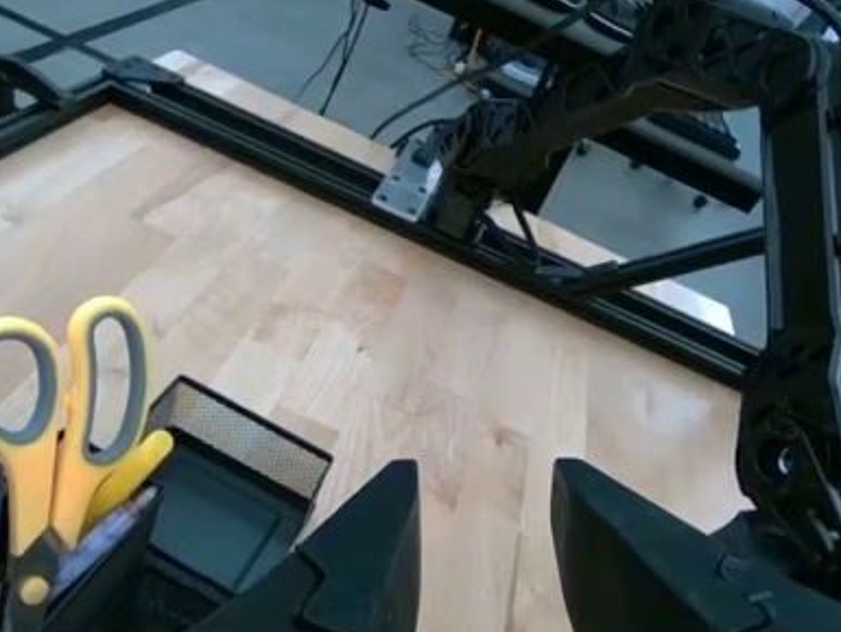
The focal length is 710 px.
Prompt: Looking at the image, how far left or right of the fingertips is the yellow-handled scissors (inches)? No need to be exact.
Response: Roughly 6 inches to the left for the yellow-handled scissors.

Prompt: State whether the yellow pen appears left or right of the gripper.
Response: Hmm, left.

Prompt: Find the depth of the yellow pen. Report lengths in inches. No need to be exact.
Response: It's about 11 inches away.

Prompt: How far must the end effector move forward until its tips are level with the yellow-handled scissors (inches)? No need to be exact.
Response: 6 inches from the fingertips.

